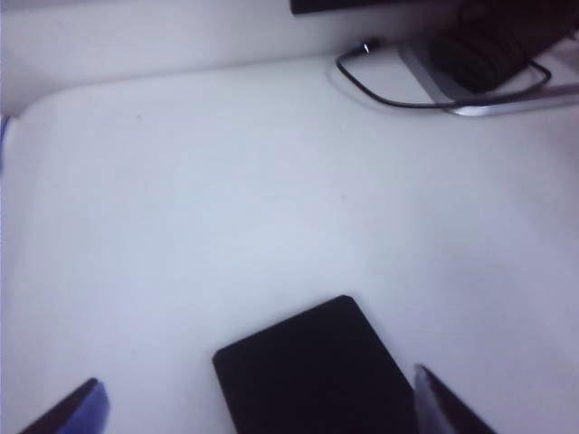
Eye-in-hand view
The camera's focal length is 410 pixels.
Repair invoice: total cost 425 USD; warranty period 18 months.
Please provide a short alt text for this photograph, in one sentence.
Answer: A flat black object with rounded corners lies on a white surface, seen from above.
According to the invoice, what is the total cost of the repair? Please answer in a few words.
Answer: 425 USD
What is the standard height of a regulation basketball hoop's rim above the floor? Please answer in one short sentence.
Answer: The rim of a regulation basketball hoop stands 10 feet (about 3.05 metres) above the floor.
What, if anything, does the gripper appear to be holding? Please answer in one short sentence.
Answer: The gripper does not appear to be holding anything.
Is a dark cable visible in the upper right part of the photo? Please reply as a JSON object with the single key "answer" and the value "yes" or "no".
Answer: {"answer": "yes"}
Can you tell me which is farther away, the drive at pixel x=312, y=376 or pixel x=385, y=247?
Answer: pixel x=385, y=247
Do you think pixel x=558, y=370 or pixel x=2, y=254 is closer to the camera?
Answer: pixel x=558, y=370
